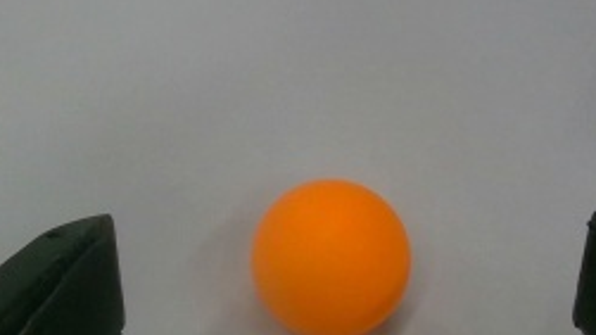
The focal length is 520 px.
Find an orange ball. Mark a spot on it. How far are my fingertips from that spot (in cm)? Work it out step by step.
Where the fingertips would meet: pixel (344, 233), depth ≈ 11.2 cm
Orange ball: pixel (328, 250), depth ≈ 11.4 cm
Forward = object depth − fingertip depth = 11.4 − 11.2 = 0.2 cm
Right of the fingertips ≈ -0.3 cm
Down from the fingertips ≈ 0.4 cm
Straight-line distance = √(forward² + right² + down²) = √(0.2² + (-0.3)² + 0.4²) = 0.5 cm
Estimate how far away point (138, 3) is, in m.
0.22
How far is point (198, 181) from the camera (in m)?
0.17
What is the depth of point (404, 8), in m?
0.24
